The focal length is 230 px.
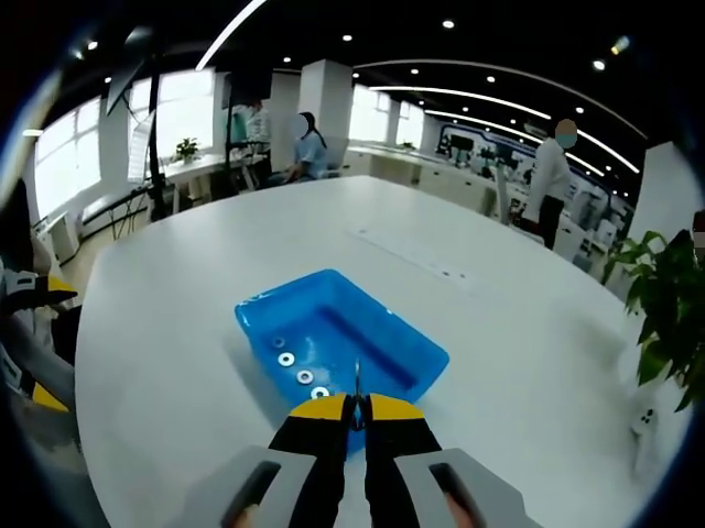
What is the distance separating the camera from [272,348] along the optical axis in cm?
23.0

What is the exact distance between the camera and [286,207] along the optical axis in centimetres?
59.8

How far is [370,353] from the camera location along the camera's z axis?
0.780 ft

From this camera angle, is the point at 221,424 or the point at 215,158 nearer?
the point at 221,424

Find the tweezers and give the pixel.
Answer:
(357, 381)

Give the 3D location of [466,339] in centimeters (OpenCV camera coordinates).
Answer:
(14.4, 7.6, 27.1)

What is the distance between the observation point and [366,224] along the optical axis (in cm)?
54.1

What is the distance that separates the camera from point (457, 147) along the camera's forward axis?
393.5cm

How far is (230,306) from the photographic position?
275 mm

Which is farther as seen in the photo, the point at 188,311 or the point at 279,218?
the point at 279,218

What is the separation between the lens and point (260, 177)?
2119 millimetres

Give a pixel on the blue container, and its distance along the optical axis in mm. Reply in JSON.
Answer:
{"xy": [364, 344], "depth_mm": 247}

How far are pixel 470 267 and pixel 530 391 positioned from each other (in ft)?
0.909

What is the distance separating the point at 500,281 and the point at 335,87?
397.8 cm

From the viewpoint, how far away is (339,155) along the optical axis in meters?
2.008

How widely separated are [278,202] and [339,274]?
0.469 metres

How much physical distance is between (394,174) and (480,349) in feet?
10.974

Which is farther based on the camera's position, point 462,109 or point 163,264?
point 462,109

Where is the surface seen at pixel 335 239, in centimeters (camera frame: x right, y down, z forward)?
(-3.9, -8.2, 45.8)
